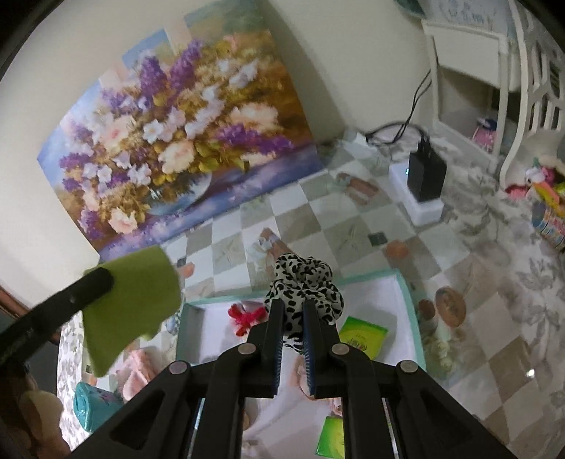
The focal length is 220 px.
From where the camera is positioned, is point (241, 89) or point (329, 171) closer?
point (241, 89)

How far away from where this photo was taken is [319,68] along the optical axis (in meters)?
0.368

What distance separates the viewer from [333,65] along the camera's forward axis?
0.363m

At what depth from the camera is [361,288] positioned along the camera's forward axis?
0.250m

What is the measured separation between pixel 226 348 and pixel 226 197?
0.280m

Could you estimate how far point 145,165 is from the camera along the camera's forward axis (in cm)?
36.5

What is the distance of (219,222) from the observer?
1.399 feet

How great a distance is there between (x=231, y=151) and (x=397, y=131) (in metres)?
0.371

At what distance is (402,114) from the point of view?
1.427 ft

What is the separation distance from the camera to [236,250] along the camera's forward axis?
0.363 meters

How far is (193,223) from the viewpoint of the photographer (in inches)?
17.67

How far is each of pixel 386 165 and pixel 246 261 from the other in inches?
11.96

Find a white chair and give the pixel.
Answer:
[533,92]

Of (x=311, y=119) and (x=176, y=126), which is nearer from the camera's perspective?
(x=176, y=126)

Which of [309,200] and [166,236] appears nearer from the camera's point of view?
[309,200]

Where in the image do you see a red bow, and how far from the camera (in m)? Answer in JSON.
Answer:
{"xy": [246, 317], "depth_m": 0.255}

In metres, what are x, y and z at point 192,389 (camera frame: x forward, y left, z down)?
(0.058, 0.032, 0.054)

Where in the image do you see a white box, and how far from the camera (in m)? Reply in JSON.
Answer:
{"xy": [427, 213], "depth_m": 0.267}

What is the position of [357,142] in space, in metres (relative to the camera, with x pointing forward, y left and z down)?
(0.436, -0.159, -0.188)

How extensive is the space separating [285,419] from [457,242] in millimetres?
315

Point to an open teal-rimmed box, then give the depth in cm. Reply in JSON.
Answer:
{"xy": [410, 302], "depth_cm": 19.9}

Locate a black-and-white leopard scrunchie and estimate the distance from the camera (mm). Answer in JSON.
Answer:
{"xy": [304, 285], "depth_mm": 159}

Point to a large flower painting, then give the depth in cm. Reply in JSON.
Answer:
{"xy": [180, 143], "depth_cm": 35.7}
